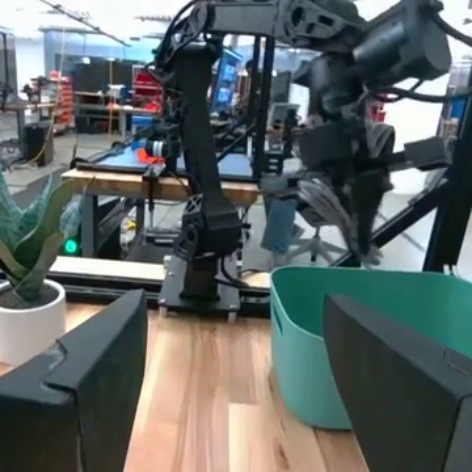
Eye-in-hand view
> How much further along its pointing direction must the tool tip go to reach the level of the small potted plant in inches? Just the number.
14.2
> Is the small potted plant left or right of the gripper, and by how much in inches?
left 9.0
